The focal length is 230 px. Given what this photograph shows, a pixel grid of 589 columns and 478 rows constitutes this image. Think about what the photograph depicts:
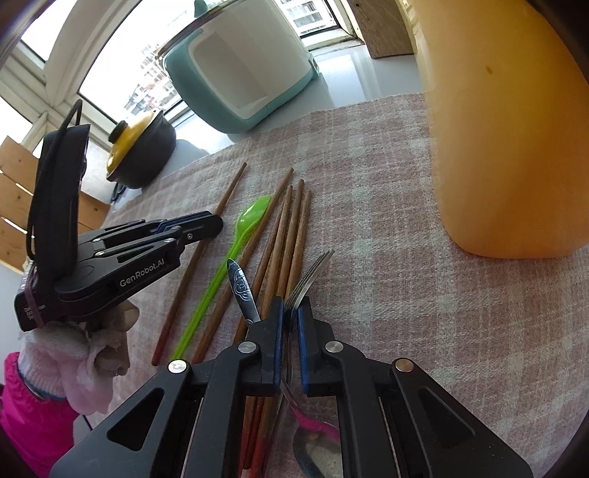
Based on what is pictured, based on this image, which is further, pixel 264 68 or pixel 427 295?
pixel 264 68

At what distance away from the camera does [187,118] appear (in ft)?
1.333

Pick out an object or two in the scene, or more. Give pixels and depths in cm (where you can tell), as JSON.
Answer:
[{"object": "metal fork", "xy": [313, 272]}, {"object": "metal spoon", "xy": [241, 291], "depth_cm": 14.7}]

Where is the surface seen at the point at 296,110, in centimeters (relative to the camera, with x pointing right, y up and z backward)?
(0.7, 15.0, -22.1)

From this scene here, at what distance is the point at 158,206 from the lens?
0.915ft

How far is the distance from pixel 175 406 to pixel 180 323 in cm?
14.7

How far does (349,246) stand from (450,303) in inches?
2.72

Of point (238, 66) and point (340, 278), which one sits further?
point (238, 66)

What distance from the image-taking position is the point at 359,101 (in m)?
0.184

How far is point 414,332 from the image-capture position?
0.324 ft

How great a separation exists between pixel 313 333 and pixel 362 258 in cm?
5.9

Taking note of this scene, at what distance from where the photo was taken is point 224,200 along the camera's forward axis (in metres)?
0.203

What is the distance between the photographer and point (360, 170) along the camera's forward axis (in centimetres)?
15.1

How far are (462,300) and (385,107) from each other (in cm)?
16.8

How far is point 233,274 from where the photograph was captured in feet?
0.510

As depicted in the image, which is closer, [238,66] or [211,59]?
[211,59]

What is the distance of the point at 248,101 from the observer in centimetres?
20.8

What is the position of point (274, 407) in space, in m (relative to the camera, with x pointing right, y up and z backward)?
(-0.010, -0.101, -0.114)
